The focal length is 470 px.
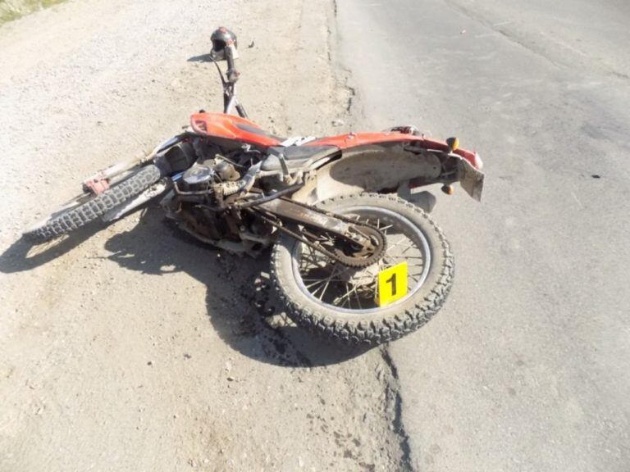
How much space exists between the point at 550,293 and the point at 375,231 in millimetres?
1357

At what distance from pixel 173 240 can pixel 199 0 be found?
1030cm

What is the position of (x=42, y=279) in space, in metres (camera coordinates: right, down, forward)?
(-2.35, 0.37, 4.05)

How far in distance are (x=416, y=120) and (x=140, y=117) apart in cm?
368

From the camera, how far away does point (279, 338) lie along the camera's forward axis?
330 cm

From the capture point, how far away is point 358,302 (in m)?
3.33

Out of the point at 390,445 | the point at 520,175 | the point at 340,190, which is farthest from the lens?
the point at 520,175

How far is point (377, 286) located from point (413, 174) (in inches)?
43.1

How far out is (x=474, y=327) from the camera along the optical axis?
322 centimetres

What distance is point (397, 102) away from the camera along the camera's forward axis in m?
6.32

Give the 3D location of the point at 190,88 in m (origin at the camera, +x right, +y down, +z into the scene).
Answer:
(-1.87, -2.22, 7.09)

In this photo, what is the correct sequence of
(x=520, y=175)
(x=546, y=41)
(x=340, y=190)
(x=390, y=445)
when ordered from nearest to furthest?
(x=390, y=445) < (x=340, y=190) < (x=520, y=175) < (x=546, y=41)

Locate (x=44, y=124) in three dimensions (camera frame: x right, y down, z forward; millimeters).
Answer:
(-3739, -1549, 6520)

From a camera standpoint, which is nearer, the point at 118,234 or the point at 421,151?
the point at 421,151

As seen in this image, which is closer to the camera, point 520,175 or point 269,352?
point 269,352

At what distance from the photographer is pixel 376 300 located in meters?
3.10

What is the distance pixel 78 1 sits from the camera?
12812mm

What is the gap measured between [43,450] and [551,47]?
8.43 metres

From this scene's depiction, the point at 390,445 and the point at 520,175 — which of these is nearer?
the point at 390,445

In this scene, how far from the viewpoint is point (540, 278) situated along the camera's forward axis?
3.53 metres

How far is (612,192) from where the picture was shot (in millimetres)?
4273

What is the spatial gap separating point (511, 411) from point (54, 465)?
8.71 feet

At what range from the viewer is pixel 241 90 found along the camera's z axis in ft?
22.5
